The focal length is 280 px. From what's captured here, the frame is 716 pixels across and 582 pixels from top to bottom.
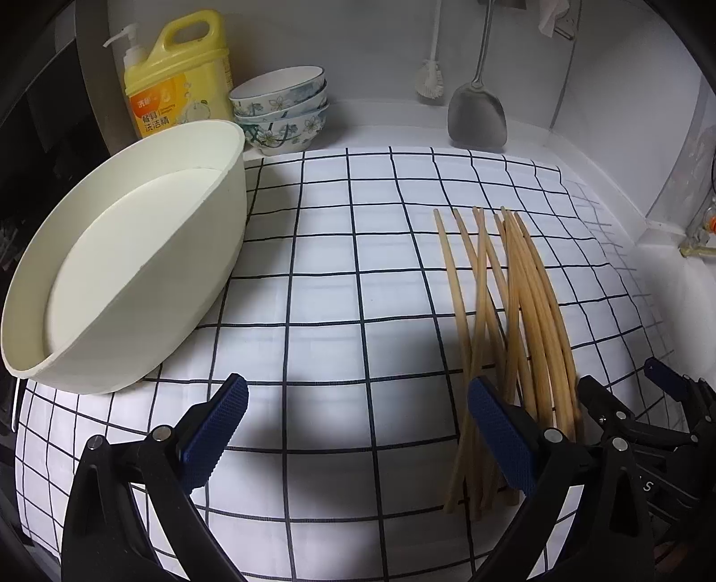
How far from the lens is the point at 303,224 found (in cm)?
22.3

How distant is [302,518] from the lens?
0.345 ft

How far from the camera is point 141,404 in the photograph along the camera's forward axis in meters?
0.131

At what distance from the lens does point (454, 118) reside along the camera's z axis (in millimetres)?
289

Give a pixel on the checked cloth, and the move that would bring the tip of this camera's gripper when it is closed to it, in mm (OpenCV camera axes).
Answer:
(335, 269), offset (-16, -56, 65)

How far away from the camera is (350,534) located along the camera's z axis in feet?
0.332

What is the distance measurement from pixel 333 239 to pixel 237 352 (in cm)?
11.2

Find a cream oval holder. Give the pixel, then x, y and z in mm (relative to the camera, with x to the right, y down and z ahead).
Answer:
(134, 277), at (-98, -10, 91)

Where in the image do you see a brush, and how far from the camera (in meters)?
(429, 80), 0.295 meters

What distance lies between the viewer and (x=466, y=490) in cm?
11.4

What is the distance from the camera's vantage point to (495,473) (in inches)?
4.62

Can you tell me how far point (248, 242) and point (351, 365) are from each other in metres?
0.132

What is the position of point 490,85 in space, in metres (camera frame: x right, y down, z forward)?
(0.215, -0.349, 0.307)

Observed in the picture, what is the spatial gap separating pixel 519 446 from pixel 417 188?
0.244 m

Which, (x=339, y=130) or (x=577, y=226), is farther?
(x=339, y=130)

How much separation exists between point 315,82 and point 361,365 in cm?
28.4

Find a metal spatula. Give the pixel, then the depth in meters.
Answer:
(476,112), 0.277 meters

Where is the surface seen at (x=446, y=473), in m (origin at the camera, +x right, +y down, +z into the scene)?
(0.047, 0.093, 0.120)

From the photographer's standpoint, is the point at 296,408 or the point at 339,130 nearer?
the point at 296,408

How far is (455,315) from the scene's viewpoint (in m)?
0.175

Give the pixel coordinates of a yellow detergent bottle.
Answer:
(178, 75)
